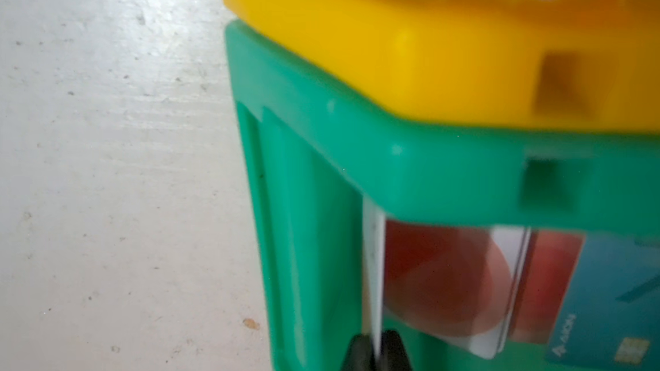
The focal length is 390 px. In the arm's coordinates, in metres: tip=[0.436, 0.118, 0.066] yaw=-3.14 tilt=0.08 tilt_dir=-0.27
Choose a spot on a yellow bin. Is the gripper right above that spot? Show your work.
Yellow bin: at (376, 16)
Where the gripper would land: (382, 214)
Offset right in the picture: about 0.002 m
Offset up in the picture: about 0.079 m
Picture right, in the arm's axes = (cos(yaw), sin(yaw)) = (cos(-3.14), sin(-3.14)) = (-1.000, -0.002)
Picture up, in the arm's axes = (-sin(yaw), cos(yaw)) = (0.002, -1.000)
Move = offset right * picture right + offset up * picture up = 0.002 * (-1.000, -0.002) + 0.079 * (0.002, -1.000) = (-0.002, -0.079) m
Target = tip + move = (0.436, 0.118) + (-0.002, -0.079) = (0.434, 0.039) m
Length of the move = sqrt((-0.002)^2 + (-0.079)^2) = 0.079 m
Lined up (within 0.02 m)? 0.079 >= 0.02, so no
